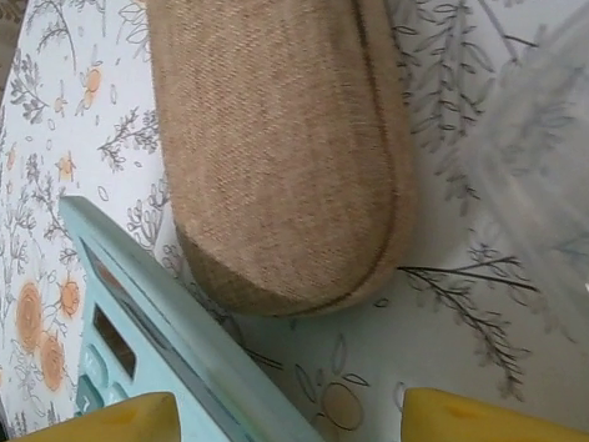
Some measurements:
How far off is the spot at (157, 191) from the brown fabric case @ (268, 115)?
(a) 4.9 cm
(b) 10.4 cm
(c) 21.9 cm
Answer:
b
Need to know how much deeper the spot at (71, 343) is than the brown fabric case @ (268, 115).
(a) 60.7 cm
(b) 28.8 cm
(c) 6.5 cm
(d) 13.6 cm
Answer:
d
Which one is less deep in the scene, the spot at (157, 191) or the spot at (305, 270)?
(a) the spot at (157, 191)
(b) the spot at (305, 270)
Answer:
b
